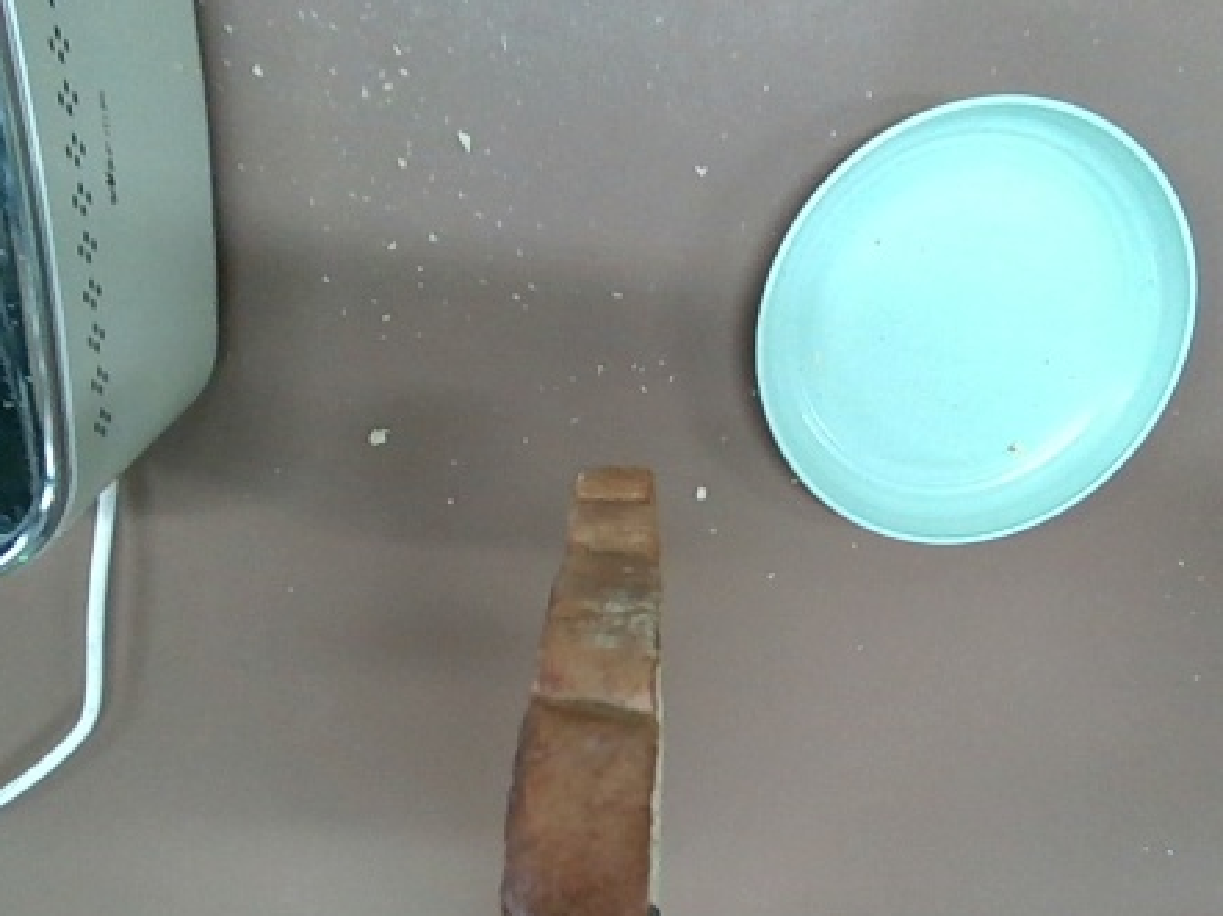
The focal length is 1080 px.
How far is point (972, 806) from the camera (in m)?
0.616
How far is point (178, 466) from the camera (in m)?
0.482
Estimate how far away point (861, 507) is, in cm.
51.1
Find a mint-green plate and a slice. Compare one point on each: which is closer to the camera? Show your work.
Mint-green plate: pixel (980, 316), depth ≈ 48.7 cm
Slice: pixel (590, 754), depth ≈ 13.1 cm
Compare the depths: 13.1 < 48.7
Closer to the camera: slice
